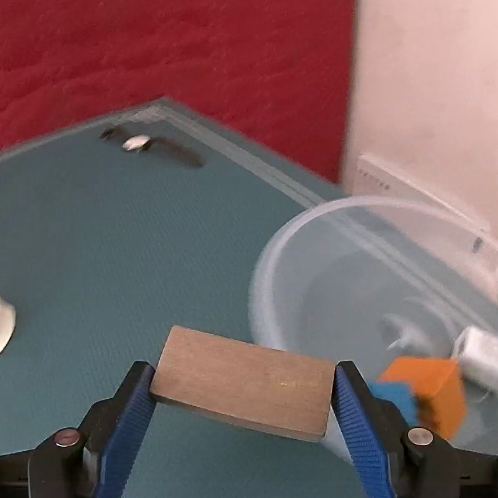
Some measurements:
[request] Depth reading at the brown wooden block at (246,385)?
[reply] ~10.6 cm
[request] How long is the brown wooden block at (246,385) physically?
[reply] ~5.6 cm
